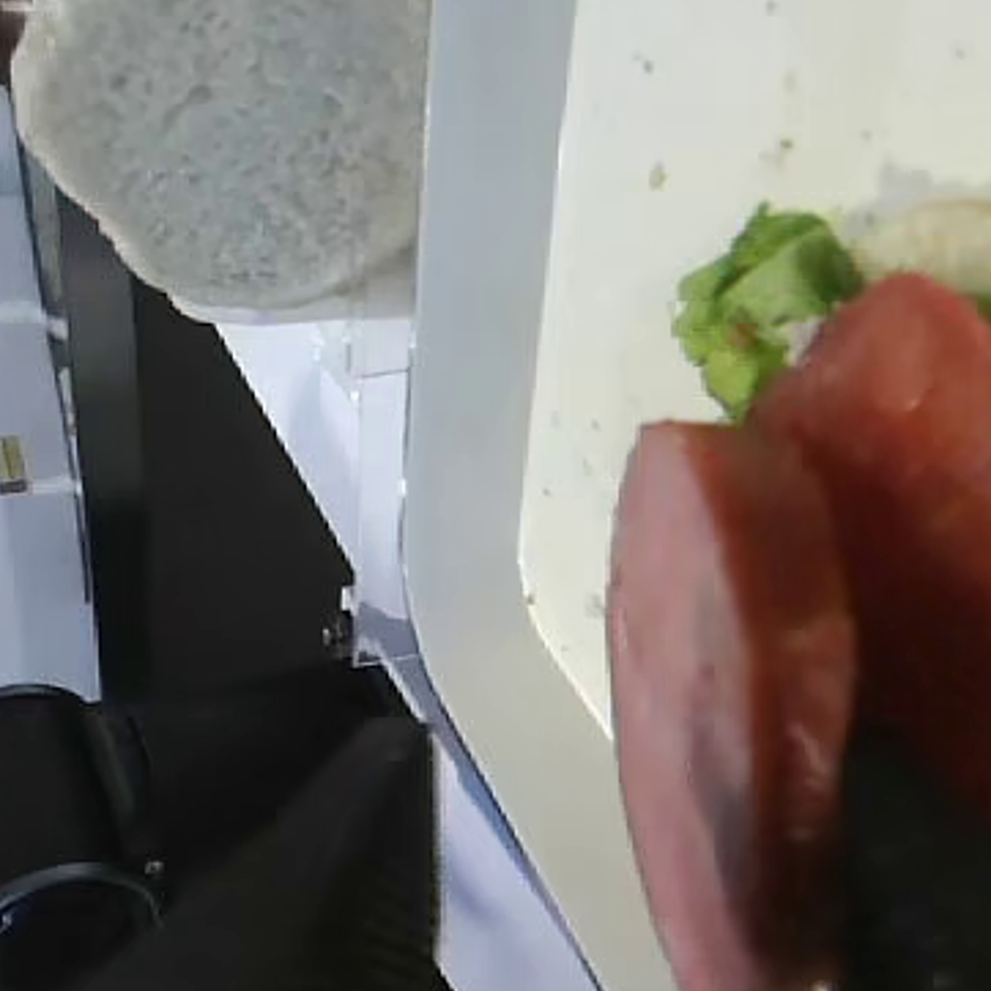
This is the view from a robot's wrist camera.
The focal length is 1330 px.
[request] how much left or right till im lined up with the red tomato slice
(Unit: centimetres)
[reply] right by 3.3 centimetres
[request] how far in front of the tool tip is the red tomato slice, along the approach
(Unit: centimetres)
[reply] roughly 1.3 centimetres
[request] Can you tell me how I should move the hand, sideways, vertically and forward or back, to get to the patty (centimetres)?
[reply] right by 0.8 centimetres / up by 1.2 centimetres / back by 0.6 centimetres
